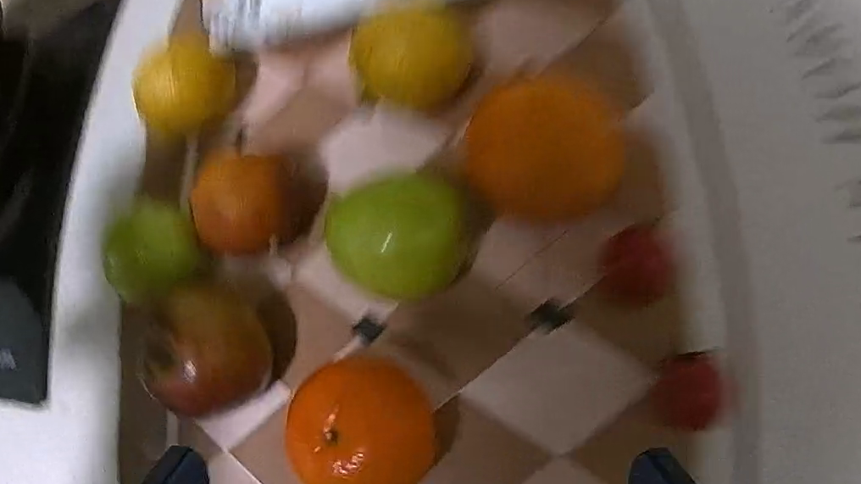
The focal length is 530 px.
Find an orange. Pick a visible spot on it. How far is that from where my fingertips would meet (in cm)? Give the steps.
Where the fingertips would meet: pixel (421, 447), depth ≈ 12.9 cm
Orange: pixel (361, 422), depth ≈ 18.4 cm
Ahead = object depth - fingertip depth = 18.4 - 12.9 = 5.5 cm
Right of the fingertips ≈ -2.1 cm
Down from the fingertips ≈ 0.6 cm
Distance = sqrt(ahead^2 + right^2 + down^2) = sqrt(5.5^2 + (-2.1)^2 + 0.6^2) = 5.9 cm
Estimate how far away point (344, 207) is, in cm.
19.4
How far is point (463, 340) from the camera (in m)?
0.21
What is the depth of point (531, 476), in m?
0.20
